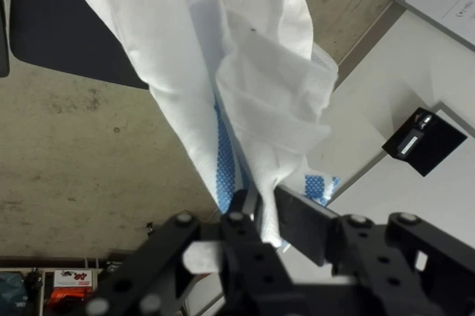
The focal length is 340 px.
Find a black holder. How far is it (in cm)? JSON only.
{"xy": [423, 142], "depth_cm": 126.8}
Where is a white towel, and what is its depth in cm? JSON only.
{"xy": [258, 100], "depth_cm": 15.1}
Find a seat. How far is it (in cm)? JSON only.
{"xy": [93, 64], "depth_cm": 99.5}
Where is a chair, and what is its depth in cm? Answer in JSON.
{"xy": [47, 31], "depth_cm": 86.9}
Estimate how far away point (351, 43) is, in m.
1.736
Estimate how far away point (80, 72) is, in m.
1.009
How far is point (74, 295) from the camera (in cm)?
252.2
